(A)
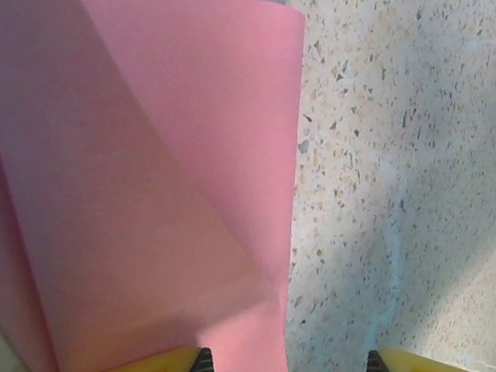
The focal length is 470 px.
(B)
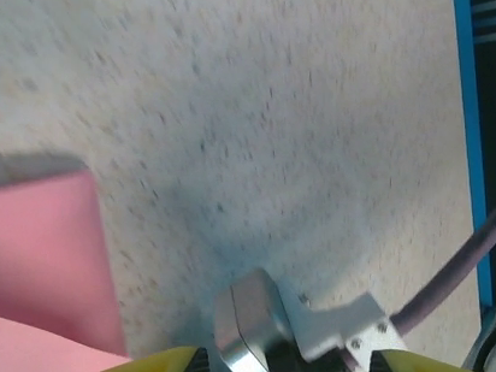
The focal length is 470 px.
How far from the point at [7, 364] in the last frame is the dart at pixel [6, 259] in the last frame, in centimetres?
~3.5 cm

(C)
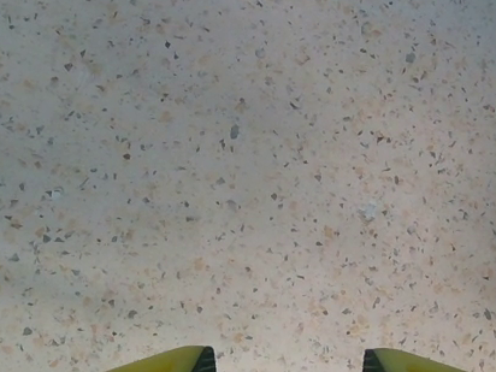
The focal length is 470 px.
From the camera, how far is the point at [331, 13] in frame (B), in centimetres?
~31.2 cm

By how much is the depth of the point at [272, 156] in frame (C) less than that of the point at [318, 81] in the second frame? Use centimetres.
11.3 cm

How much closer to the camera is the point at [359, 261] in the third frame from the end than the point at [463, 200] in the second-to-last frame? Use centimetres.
35.8 cm

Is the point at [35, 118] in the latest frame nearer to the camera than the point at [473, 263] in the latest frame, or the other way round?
the point at [35, 118] in the latest frame

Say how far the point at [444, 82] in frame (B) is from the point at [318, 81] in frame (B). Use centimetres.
~23.5 cm

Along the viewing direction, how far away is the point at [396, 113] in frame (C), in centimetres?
~19.8 cm

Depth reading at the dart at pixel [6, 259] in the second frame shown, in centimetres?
~16.2 cm

